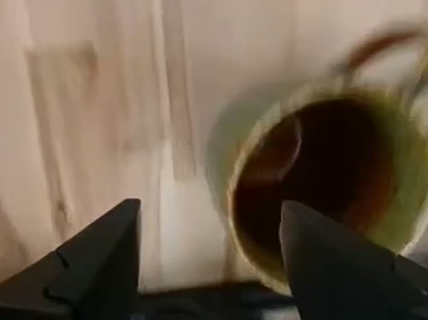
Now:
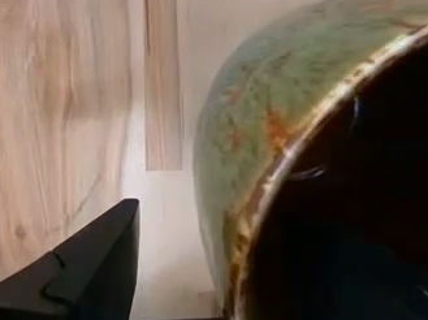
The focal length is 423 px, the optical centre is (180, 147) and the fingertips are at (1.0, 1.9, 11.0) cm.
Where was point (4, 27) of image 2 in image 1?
[88, 106]
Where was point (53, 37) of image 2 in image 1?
[116, 105]
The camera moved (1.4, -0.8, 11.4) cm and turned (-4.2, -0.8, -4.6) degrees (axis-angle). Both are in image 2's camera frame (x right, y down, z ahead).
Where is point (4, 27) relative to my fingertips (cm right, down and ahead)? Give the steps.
Same point in image 1: (88, 106)
Lens distortion: small
With the camera's turn undone = (88, 106) rotated by (4.2, 0.8, 4.6) degrees = (98, 68)
Shift in x = 98 - 4 = 94 px
Pixels from centre = 98 - 180 = -82 px
Depth = (focal length * move right - pixels from centre * move ahead) / shift = (423 * 1.4 - (-82) * 11.4) / 94 = (592.2 - (-934.8)) / 94 = 1527 / 94 = 16.2 cm
Right of the camera = (x - centre x) * depth / focal length = (4 - 180) * 16.2 / 423 = -6.7 cm
Down from the camera = (y - centre y) * depth / focal length = (27 - 147) * 16.2 / 423 = -4.6 cm
From the fingertips = (right, down, depth) - fingertips = (-6.7, -4.6, 16.2) - (1.0, 1.9, 11.0) = (-7.7, -6.5, 5.2) cm
Would closing now pinch that exact spot? no
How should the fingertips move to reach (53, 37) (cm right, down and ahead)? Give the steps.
Same point in image 1: (116, 105)
Lens distortion: small
With the camera's turn undone = (116, 105) rotated by (4.2, 0.8, 4.6) degrees = (126, 69)
Shift in x = 126 - 53 = 73 px
Pixels from centre = 126 - 180 = -54 px
Depth = (focal length * move right - pixels from centre * move ahead) / shift = (423 * 1.4 - (-54) * 11.4) / 73 = (592.2 - (-615.6)) / 73 = 1207.8 / 73 = 16.5 cm
Right of the camera = (x - centre x) * depth / focal length = (53 - 180) * 16.5 / 423 = -5.0 cm
Down from the camera = (y - centre y) * depth / focal length = (37 - 147) * 16.5 / 423 = -4.3 cm
From the fingertips = (right, down, depth) - fingertips = (-5.0, -4.3, 16.5) - (1.0, 1.9, 11.0) = (-6.0, -6.2, 5.5) cm
Would closing now pinch that exact spot? no
